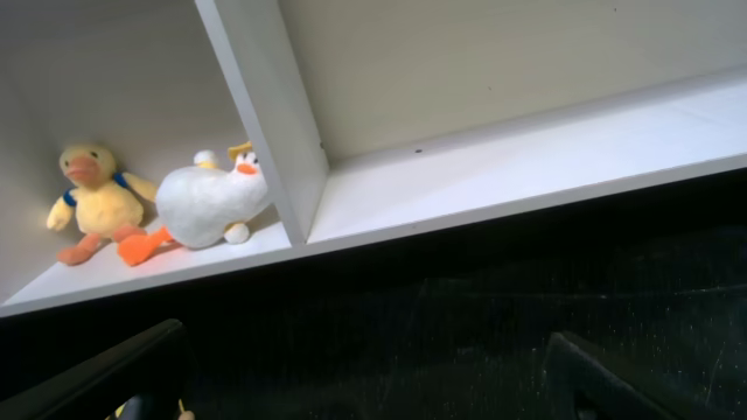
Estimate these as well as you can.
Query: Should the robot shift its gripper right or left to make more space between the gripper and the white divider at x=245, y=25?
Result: right
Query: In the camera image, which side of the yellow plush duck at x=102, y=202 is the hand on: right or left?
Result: right
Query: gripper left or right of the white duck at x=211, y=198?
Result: right
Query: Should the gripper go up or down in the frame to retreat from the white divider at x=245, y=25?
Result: down
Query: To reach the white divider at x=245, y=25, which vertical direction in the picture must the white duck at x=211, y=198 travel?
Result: up
